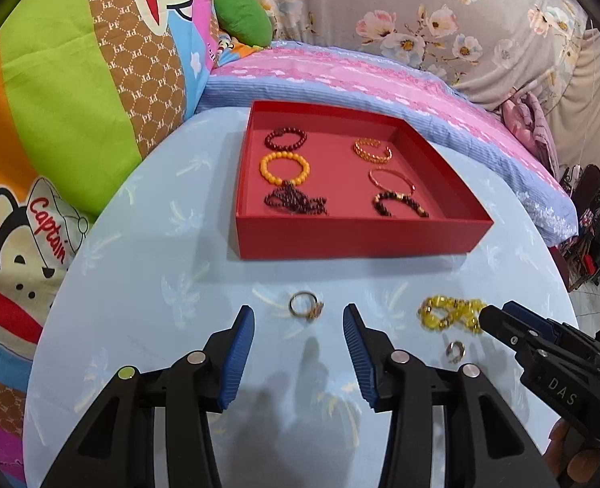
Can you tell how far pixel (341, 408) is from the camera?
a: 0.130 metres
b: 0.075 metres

a

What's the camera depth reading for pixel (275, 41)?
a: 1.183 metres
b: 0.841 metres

b

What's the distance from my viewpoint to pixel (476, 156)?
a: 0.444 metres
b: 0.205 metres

a

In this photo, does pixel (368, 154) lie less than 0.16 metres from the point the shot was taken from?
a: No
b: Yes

a

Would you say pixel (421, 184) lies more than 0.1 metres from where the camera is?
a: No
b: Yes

b

